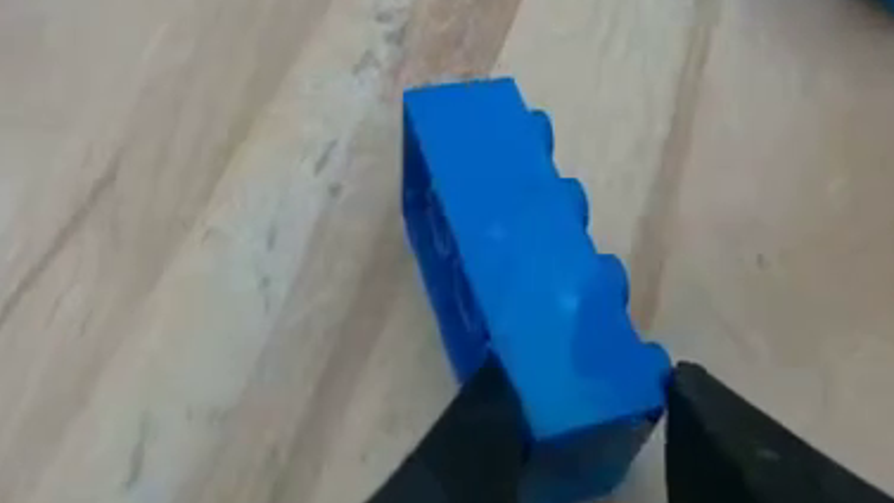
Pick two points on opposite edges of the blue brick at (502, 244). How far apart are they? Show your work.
Actual size ≈ 6.8 cm
Opposite edges: (425, 88), (618, 480)
Size in pixels = √((618 − 425)² + (480 − 88)²) = 437 px
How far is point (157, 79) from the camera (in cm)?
17.2
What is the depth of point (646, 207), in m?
0.149
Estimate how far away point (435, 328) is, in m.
0.136
